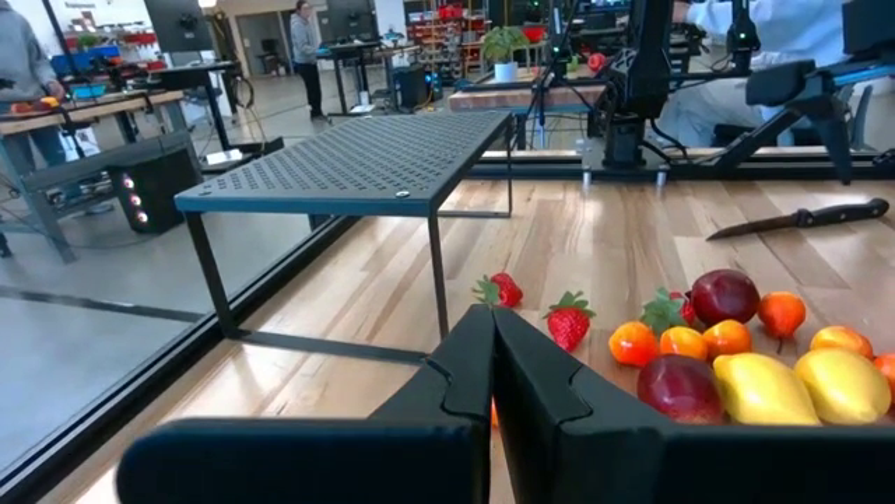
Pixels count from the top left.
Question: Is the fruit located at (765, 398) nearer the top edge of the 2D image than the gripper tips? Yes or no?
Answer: No.

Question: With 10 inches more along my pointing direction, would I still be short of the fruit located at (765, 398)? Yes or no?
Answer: No.

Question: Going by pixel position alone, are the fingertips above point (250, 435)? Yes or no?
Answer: Yes.

